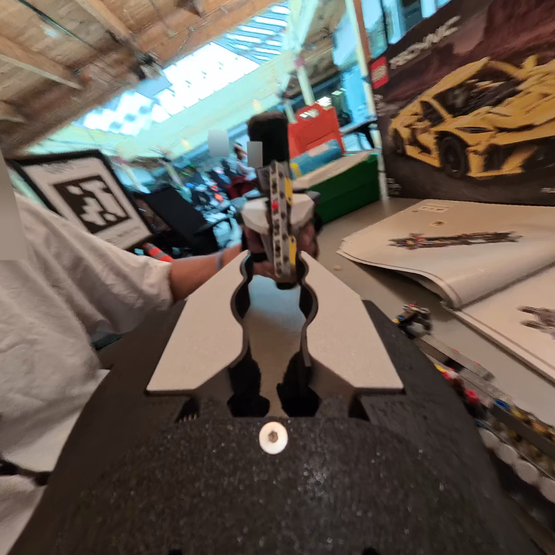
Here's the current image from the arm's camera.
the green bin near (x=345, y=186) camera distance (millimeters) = 531
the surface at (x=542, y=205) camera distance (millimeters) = 301
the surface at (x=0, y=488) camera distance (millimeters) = 201
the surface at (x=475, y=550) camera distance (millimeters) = 36
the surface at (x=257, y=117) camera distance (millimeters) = 248
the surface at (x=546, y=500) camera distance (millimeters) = 115
